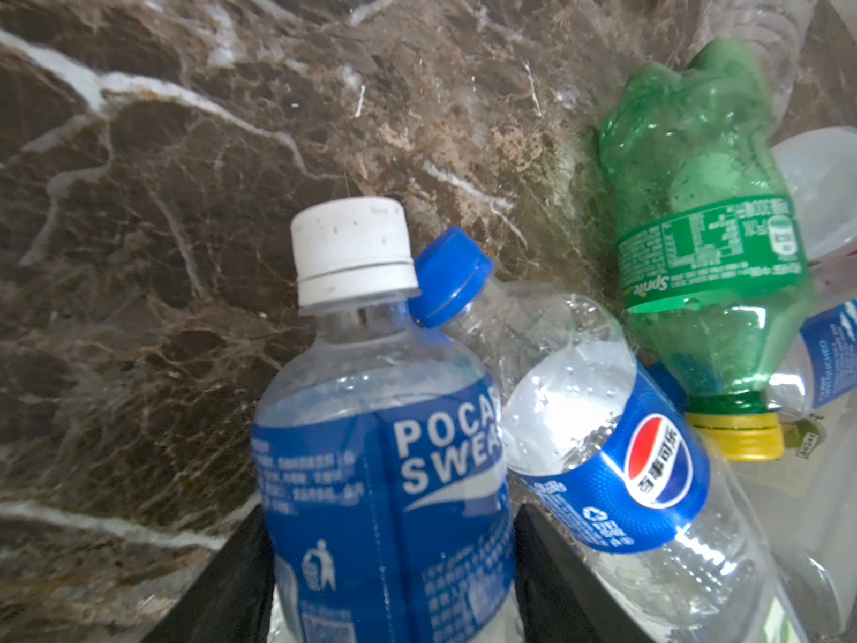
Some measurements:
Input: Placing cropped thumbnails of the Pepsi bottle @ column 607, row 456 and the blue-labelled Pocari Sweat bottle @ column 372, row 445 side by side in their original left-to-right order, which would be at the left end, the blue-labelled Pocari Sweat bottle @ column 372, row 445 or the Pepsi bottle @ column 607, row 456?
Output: the blue-labelled Pocari Sweat bottle
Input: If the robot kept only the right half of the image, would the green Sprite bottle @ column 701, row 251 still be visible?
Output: yes
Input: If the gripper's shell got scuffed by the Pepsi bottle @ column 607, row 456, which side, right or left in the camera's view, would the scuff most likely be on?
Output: right
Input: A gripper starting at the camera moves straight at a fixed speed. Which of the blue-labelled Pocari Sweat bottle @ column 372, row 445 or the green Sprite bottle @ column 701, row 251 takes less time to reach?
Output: the blue-labelled Pocari Sweat bottle
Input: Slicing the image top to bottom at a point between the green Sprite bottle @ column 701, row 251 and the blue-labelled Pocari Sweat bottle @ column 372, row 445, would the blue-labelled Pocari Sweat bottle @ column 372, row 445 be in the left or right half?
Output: left
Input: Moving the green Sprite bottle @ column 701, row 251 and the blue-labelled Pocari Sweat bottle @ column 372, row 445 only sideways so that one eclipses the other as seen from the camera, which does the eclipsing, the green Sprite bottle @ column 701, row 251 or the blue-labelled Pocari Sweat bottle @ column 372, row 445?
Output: the blue-labelled Pocari Sweat bottle
